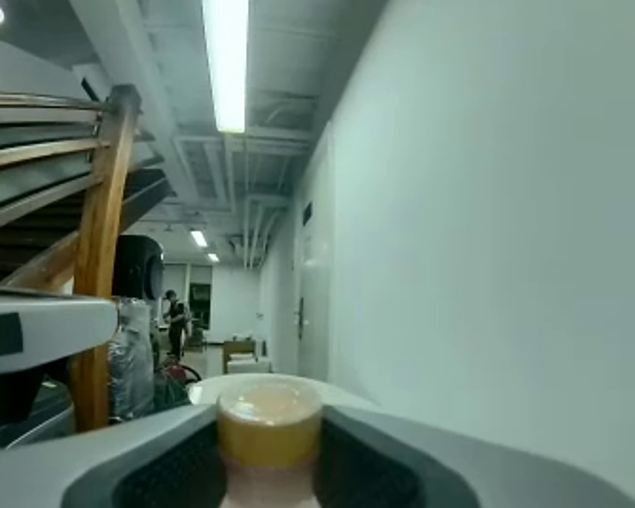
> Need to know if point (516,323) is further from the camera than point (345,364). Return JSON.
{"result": false}
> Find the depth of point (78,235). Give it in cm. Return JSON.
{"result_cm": 98.4}
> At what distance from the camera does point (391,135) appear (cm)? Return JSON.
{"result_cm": 77.0}
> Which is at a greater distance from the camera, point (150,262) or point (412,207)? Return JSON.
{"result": "point (150,262)"}
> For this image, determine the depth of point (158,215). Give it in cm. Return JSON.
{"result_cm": 275.0}
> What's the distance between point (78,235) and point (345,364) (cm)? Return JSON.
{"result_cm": 124.3}
